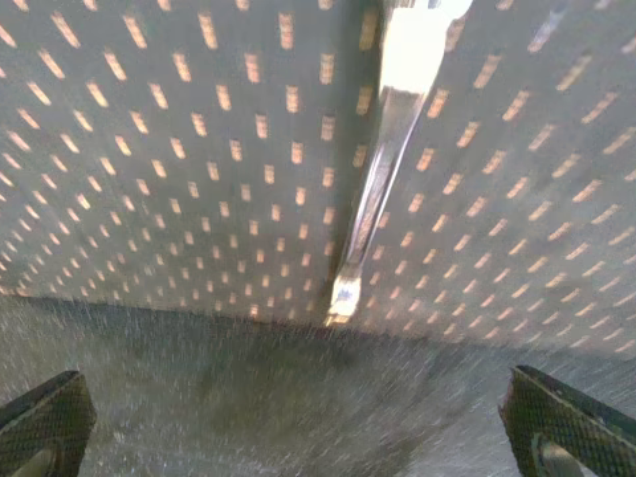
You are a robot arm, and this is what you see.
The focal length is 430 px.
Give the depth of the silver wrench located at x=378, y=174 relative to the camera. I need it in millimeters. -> 183 millimetres
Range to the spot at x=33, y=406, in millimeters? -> 78 millimetres
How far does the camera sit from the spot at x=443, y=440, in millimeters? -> 264 millimetres
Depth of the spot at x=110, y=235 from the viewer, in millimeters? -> 246 millimetres
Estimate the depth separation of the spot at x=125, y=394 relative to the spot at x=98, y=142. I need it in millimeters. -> 94 millimetres
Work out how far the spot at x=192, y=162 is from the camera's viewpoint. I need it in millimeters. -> 192 millimetres
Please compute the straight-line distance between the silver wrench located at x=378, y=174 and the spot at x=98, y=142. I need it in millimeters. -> 126 millimetres
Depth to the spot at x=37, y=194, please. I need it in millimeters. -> 222 millimetres
